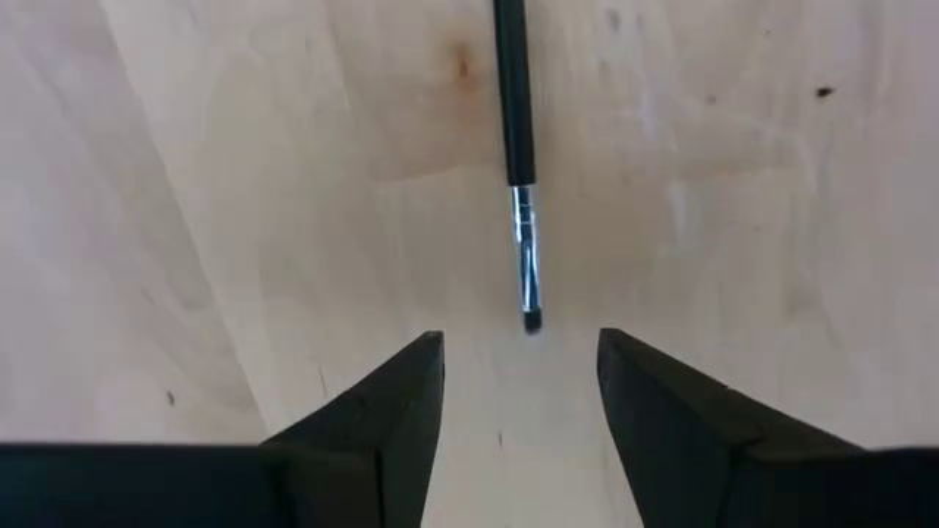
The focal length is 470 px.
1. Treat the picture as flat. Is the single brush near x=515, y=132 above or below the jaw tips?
The single brush near x=515, y=132 appears above the jaw tips in the picture.
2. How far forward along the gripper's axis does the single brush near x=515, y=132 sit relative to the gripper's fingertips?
Estimated 0.009 metres.
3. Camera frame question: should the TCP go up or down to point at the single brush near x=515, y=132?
Up.
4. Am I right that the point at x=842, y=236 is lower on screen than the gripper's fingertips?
No.
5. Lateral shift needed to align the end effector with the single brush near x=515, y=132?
0.001 metres left.
